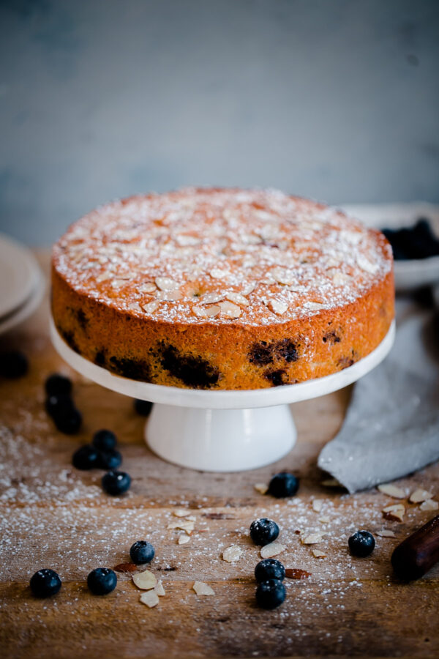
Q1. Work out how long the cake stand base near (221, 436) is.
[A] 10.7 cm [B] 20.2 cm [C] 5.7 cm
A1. A

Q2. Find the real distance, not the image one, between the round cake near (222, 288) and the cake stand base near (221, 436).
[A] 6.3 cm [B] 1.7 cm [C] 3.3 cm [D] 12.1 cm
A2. D

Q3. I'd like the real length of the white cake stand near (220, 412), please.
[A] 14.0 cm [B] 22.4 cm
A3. B

